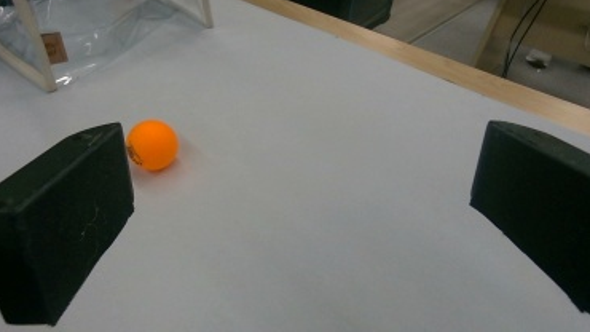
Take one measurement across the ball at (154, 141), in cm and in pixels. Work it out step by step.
Actual size ≈ 3.7 cm
Edges: (142, 166), (163, 123)
Apparent size = sqrt((163 - 142)^2 + (166 - 123)^2) = 48 px
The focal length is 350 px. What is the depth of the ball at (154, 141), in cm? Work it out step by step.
Distance from the camera = focal length * actual size / apparent size = 350 * 3.7 / 48 = 27.0 cm
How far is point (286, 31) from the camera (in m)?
0.493
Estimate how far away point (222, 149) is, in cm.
30.7
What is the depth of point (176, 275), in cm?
21.9
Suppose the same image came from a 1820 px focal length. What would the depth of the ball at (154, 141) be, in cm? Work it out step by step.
Distance from the camera = focal length * actual size / apparent size = 1820 * 3.7 / 48 = 140.3 cm
